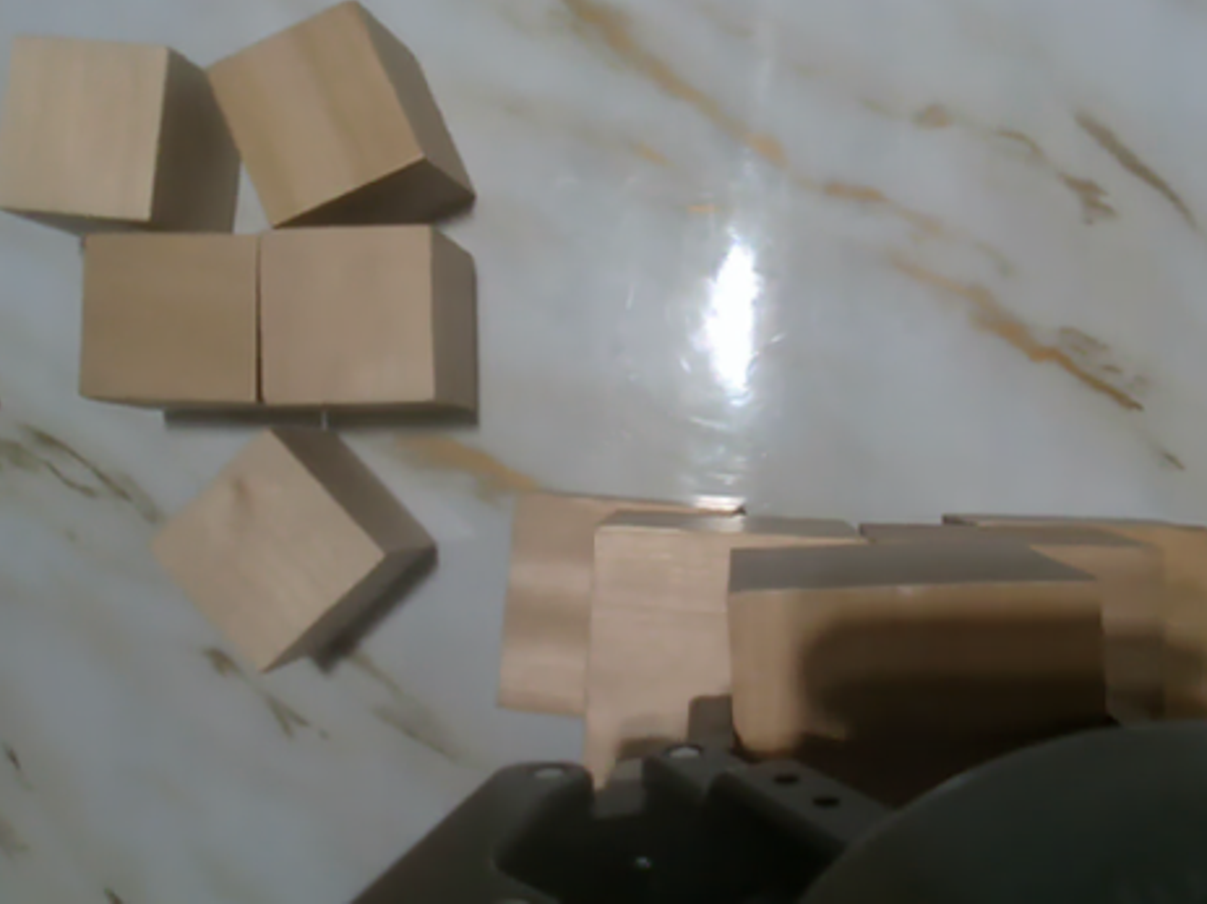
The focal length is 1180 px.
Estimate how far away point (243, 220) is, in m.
0.381
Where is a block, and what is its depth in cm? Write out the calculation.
Location: (288, 550)
Endpoints: (210, 618), (369, 471)
Span in pixels = sqrt((369 - 210)**2 + (618 - 471)**2) = 217 px
Physical span ~ 6.3 cm
Depth = focal length * physical span / span in pixels = 1180 * 6.3 / 217 = 34.3 cm
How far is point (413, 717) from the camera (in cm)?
37.3
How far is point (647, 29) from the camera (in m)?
0.374
